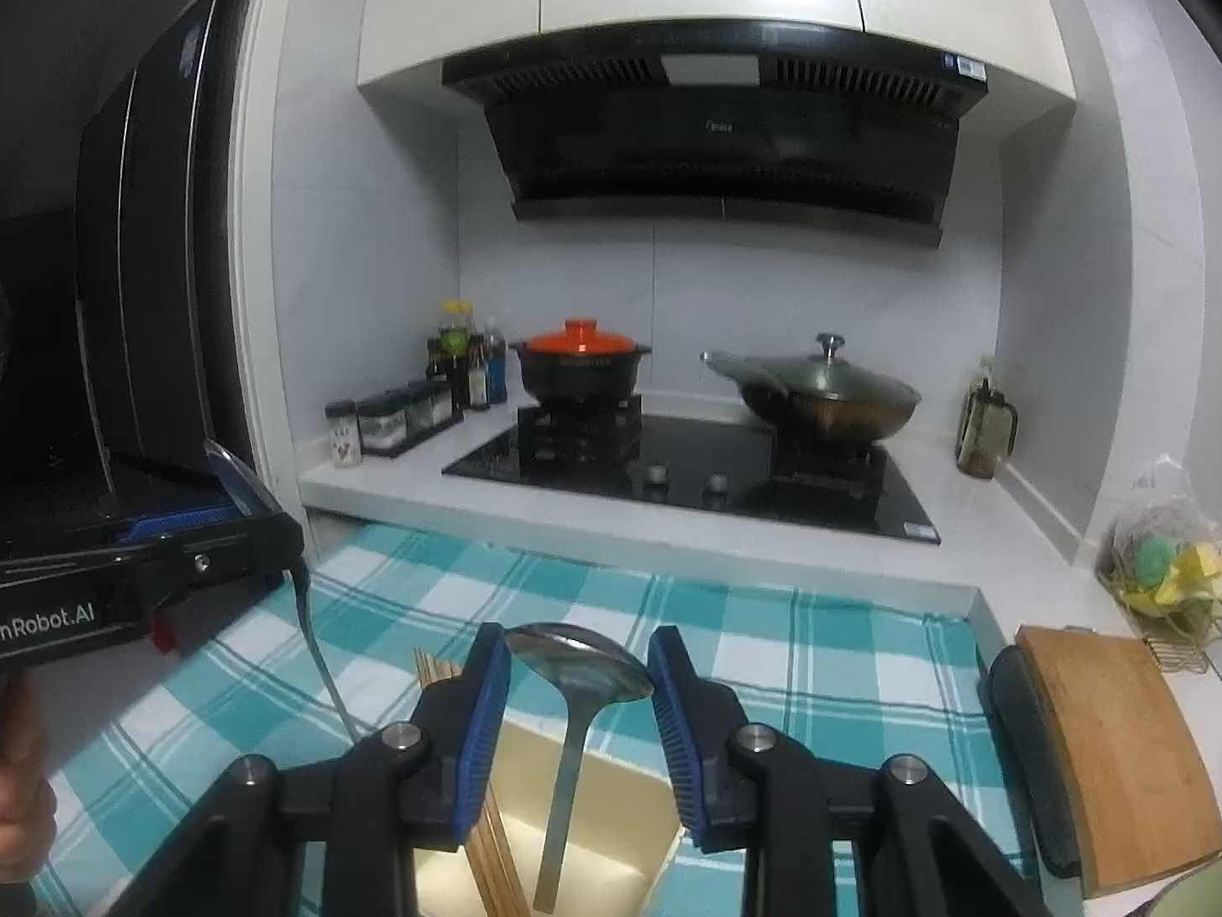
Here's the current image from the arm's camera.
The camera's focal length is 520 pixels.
Could you tell me the width of the red-lidded pot at (x=577, y=364)? Reply in plain English.

To fit around the red-lidded pot at (x=577, y=364), the fingers should spread 20.0 cm.

For the metal spoon at (x=592, y=668) and the wok at (x=820, y=398), whose distance to the camera is larger? Reply in plain English.

Between the metal spoon at (x=592, y=668) and the wok at (x=820, y=398), the greater distance from the camera belongs to the wok.

Please tell me the depth of the red-lidded pot at (x=577, y=364) as seen from the camera. Reply in plain English.

The distance between the lens and the red-lidded pot at (x=577, y=364) is 80.2 cm.

